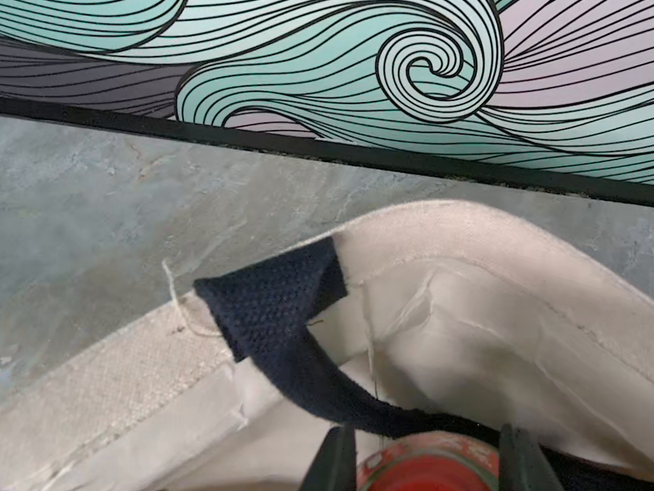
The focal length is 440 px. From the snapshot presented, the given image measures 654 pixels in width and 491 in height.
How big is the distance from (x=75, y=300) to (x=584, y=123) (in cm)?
46.7

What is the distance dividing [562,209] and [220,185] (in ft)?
1.11

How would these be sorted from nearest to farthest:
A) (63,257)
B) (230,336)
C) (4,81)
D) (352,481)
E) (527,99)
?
(352,481), (230,336), (527,99), (63,257), (4,81)

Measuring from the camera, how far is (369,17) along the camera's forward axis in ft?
1.18

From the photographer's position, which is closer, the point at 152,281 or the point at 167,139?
the point at 152,281

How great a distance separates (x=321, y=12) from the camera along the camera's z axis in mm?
370

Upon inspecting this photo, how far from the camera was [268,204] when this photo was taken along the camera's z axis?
0.43m

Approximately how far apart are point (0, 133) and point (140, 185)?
0.515 feet

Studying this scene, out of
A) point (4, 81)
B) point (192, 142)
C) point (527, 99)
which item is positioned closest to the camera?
point (527, 99)

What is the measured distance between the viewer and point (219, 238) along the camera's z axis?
42.2 cm

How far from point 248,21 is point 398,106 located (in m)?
0.15

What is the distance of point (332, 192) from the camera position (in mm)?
433

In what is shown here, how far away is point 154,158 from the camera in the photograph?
473mm

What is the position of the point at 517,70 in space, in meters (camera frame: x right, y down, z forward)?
(0.170, -0.146, 0.355)

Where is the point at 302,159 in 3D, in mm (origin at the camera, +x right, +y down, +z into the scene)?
(-21, -83, 458)

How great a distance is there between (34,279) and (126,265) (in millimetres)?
69

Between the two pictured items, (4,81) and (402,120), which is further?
(4,81)

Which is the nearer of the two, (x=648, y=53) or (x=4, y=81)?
(x=648, y=53)

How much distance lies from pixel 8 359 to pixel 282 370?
347 mm

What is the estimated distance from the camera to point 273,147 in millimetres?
479

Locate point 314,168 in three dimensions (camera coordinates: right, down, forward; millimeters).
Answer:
(-9, -74, 450)

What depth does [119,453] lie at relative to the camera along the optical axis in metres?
0.16

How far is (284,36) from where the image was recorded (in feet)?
1.32
